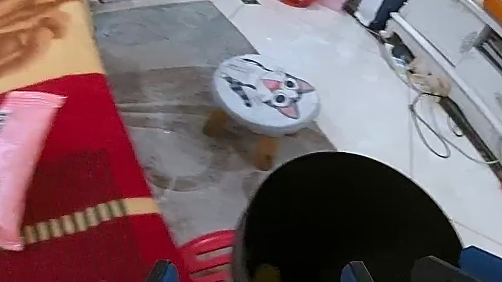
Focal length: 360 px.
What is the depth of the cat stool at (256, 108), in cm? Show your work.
Actual span ≈ 22.5 cm
Endpoints: (212, 79), (294, 132)
Span in the image = sqrt((294 - 212)^2 + (132 - 79)^2) = 98 px
Depth = focal length * actual span / span in the image = 360 * 22.5 / 98 = 82.7 cm
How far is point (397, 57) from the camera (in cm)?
145.7
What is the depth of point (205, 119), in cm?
93.3
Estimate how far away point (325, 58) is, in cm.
131.5
